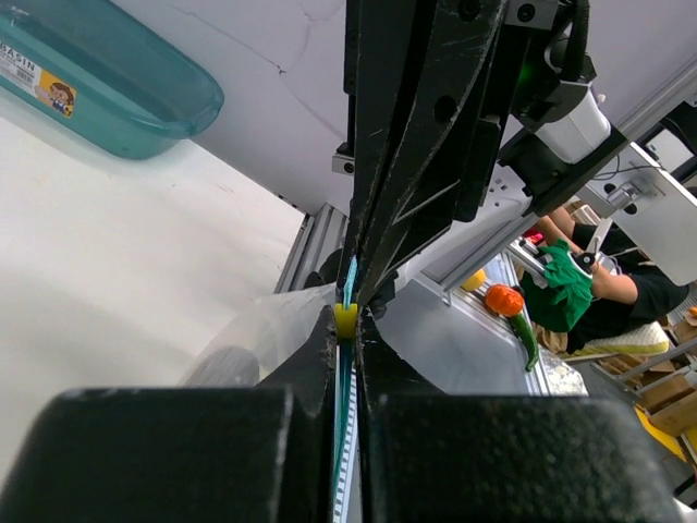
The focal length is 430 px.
Between the spot at (99,195) and the spot at (504,44), the one lying at greater depth is the spot at (99,195).
The 3D distance between the zipper at (350,286) and the spot at (235,179) comes to 23 inches.
For the spot at (235,179) versus the zipper at (350,286), the deeper object is the spot at (235,179).
From where the picture was taken, the spot at (592,320) is about 61 inches away.
